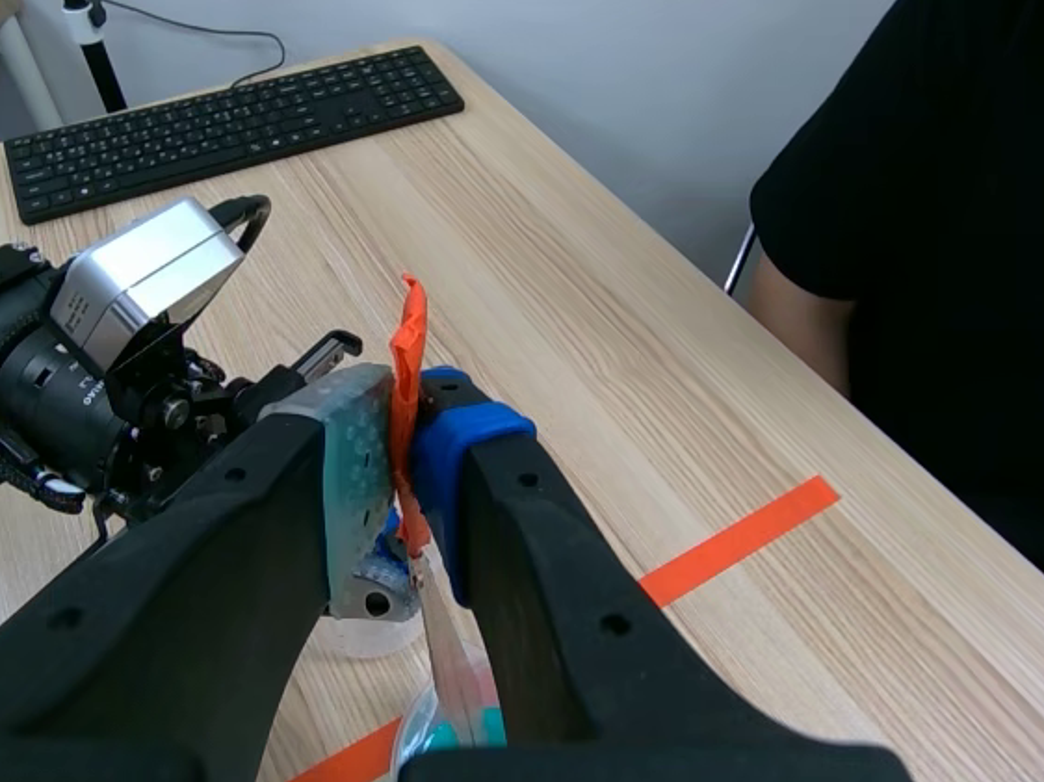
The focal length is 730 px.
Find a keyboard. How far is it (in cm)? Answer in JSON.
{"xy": [67, 169], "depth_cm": 64.6}
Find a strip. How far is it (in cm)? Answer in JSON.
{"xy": [348, 771], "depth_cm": 35.9}
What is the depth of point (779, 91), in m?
0.804
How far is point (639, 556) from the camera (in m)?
0.436
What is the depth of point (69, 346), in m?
0.251
